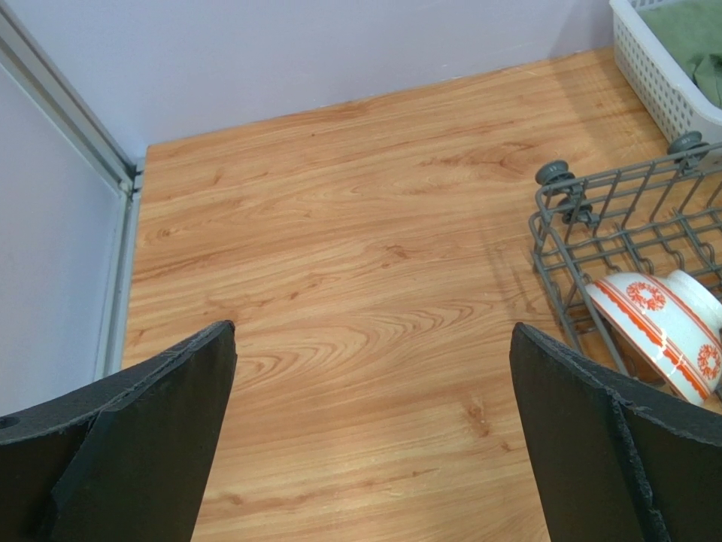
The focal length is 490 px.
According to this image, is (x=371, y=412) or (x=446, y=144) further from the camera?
(x=446, y=144)

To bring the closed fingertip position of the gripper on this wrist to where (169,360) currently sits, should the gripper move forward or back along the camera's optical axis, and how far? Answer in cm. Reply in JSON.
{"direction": "back", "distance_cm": 4.0}

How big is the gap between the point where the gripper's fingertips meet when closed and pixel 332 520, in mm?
294

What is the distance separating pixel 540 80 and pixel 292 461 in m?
0.519

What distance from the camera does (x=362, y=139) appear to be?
0.591 m

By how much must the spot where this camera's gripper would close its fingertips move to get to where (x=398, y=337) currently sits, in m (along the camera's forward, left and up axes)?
(0.304, -0.031, -0.041)

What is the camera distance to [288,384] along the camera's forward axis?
17.58 inches

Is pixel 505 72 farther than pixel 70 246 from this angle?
Yes

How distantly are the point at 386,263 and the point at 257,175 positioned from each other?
203 mm

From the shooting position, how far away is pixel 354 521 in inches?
14.92

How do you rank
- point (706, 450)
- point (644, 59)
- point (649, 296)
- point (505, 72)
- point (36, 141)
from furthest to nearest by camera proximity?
1. point (505, 72)
2. point (36, 141)
3. point (644, 59)
4. point (649, 296)
5. point (706, 450)

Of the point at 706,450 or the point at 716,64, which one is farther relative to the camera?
the point at 716,64

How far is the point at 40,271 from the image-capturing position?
491mm

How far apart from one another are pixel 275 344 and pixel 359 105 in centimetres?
33.0

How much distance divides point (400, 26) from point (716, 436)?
573mm

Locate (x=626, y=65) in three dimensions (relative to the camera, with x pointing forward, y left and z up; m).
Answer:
(0.548, -0.303, 0.235)

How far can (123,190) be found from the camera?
65.0 centimetres

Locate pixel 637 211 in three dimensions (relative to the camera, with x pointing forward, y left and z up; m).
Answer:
(0.481, -0.277, 0.060)

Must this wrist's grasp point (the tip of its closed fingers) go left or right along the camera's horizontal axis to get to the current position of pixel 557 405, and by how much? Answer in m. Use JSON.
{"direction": "right", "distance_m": 0.041}

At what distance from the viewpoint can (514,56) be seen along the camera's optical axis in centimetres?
60.7

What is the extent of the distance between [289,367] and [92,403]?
0.376 m

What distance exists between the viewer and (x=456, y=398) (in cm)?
41.6

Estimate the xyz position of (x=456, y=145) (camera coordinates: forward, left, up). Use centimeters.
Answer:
(56.3, -11.0, 14.5)

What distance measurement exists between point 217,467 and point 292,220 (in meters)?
0.260

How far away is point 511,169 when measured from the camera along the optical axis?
533mm

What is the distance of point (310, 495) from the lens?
1.293 ft

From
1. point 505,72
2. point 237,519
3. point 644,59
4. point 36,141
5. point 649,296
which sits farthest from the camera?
point 505,72
